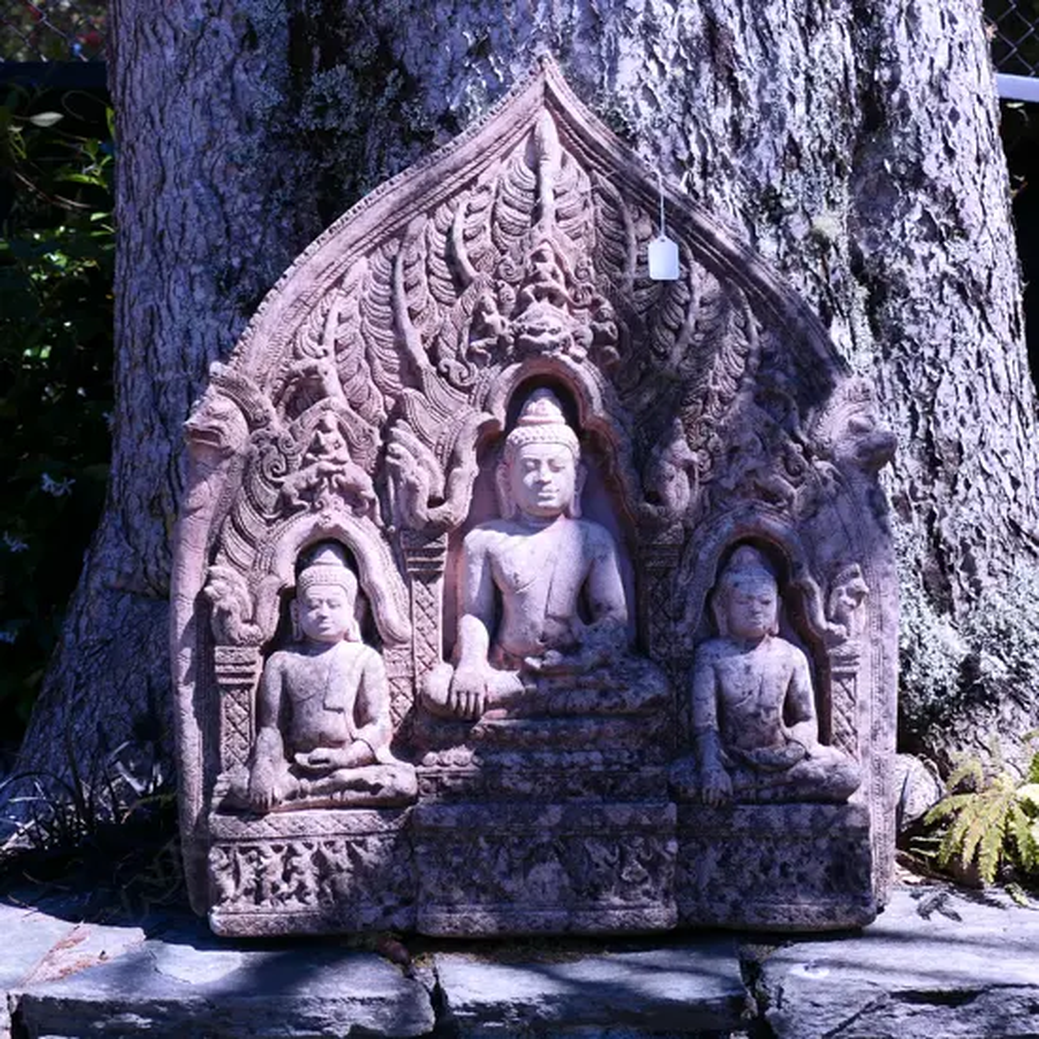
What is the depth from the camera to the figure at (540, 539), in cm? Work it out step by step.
Edge pixels: (550, 391), (459, 717)
True size parallel to the image plane ≈ 31.2 cm
Size in pixels = sqrt((550 - 459)^2 + (717 - 391)^2) = 338 px
Focal length ≈ 1680 px
Depth = focal length * true size / size in pixels = 1680 * 31.2 / 338 = 155.1 cm
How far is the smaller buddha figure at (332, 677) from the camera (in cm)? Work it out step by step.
Edge pixels: (321, 545), (321, 806)
True size parallel to the image plane ≈ 24.0 cm
Size in pixels = 806 - 545 = 261 px
Depth = focal length * true size / size in pixels = 1680 * 24.0 / 261 = 154.5 cm
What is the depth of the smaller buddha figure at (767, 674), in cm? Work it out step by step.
Edge pixels: (751, 544), (751, 798)
True size parallel to the image plane ≈ 23.8 cm
Size in pixels = 798 - 544 = 254 px
Depth = focal length * true size / size in pixels = 1680 * 23.8 / 254 = 157.4 cm
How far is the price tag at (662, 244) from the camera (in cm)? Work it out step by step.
Edge pixels: (659, 171), (671, 281)
True size parallel to the image plane ≈ 10.3 cm
Size in pixels = sqrt((671 - 659)^2 + (281 - 171)^2) = 111 px
Depth = focal length * true size / size in pixels = 1680 * 10.3 / 111 = 155.9 cm
